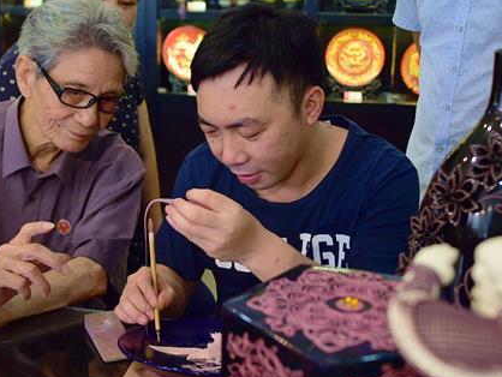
<question>Tell me the distance from the viewpoint to the elderly man with glasses seen at (40, 167). I need it in cm. Digits only.</question>
<answer>139</answer>
<question>Tell me the distance from the viewpoint to the eyeglasses seen at (82, 96). I need it in cm. Digits only.</question>
<answer>129</answer>
<question>Tell me the distance from the viewpoint to the decorative plate seen at (178, 349). I need it in cm. Digits only.</question>
<answer>102</answer>
<question>The eyeglasses seen at (82, 96) — real length in cm? Digits only.</question>
<answer>14</answer>
